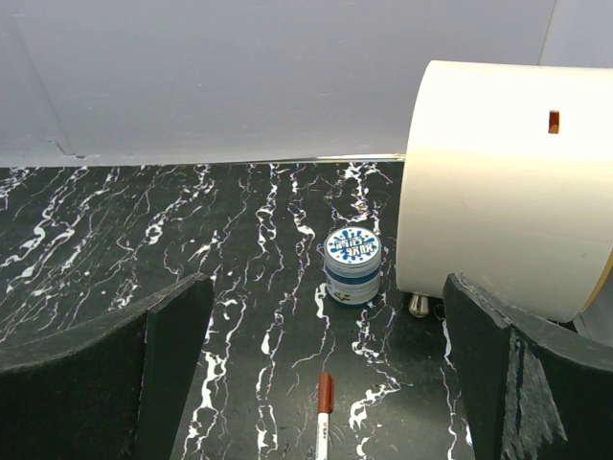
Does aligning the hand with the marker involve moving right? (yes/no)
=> no
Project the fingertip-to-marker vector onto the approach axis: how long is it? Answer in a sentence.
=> The remaining forward travel before the fingers are even with the marker is 2.8 in.
